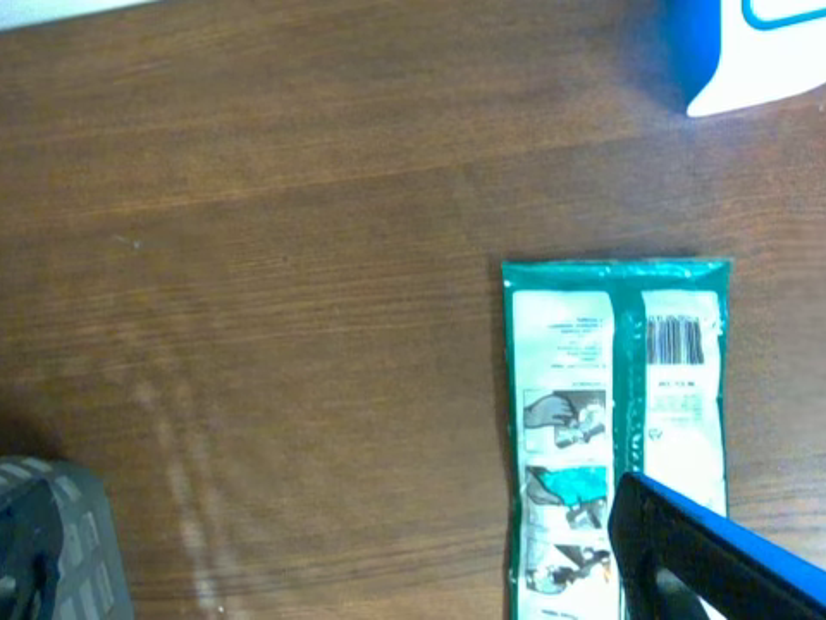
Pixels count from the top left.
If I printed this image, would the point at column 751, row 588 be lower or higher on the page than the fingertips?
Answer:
lower
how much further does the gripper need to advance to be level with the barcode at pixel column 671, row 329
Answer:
~23.6 cm
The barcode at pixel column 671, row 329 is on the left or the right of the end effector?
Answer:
right
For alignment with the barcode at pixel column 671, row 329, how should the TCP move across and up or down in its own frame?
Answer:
right: 20.7 cm and down: 9.0 cm
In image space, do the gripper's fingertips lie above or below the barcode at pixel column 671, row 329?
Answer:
below
